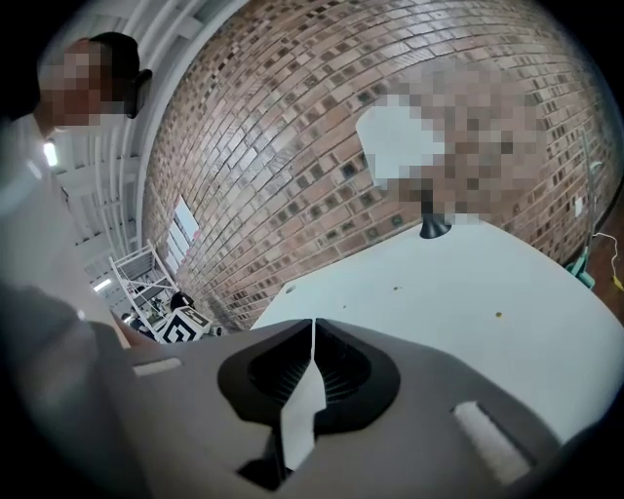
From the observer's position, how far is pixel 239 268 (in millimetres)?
881

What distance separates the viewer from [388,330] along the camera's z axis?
0.692 feet

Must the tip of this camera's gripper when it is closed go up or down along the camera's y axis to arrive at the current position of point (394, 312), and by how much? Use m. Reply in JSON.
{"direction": "down", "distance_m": 0.065}

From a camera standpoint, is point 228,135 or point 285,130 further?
point 228,135

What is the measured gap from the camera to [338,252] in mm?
611

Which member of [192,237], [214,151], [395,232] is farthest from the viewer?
[192,237]

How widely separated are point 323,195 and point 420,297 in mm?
453

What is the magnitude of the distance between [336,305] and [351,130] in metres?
0.554

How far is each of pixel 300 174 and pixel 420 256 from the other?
486 mm

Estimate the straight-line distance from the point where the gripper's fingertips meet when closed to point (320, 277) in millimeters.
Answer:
486

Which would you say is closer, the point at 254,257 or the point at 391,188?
the point at 391,188

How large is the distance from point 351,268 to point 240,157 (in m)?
0.681

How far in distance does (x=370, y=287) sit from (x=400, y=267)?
9.3cm

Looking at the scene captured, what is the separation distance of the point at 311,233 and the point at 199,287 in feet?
4.581

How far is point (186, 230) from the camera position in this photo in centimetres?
95.0

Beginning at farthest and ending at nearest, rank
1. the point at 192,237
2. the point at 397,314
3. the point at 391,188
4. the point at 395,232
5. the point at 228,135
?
the point at 192,237 > the point at 228,135 > the point at 395,232 > the point at 391,188 > the point at 397,314

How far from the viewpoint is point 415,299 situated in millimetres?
227

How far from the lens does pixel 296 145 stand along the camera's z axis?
0.488 meters

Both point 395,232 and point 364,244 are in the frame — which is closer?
point 395,232

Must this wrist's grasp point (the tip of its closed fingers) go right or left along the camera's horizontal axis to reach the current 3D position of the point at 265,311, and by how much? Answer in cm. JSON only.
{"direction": "left", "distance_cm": 19.3}

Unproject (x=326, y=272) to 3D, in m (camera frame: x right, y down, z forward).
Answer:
(0.055, 0.101, 0.598)

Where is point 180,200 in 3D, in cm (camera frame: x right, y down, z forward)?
(-97.2, -35.2, 84.3)

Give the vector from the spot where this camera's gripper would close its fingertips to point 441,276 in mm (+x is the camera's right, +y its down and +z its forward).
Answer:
(254, 2, 121)

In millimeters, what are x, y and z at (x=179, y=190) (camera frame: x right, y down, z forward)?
(-966, -418, 815)

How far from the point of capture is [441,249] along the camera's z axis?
0.283 m

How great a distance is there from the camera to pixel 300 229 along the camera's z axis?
2.054ft

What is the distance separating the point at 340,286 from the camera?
43.6 centimetres
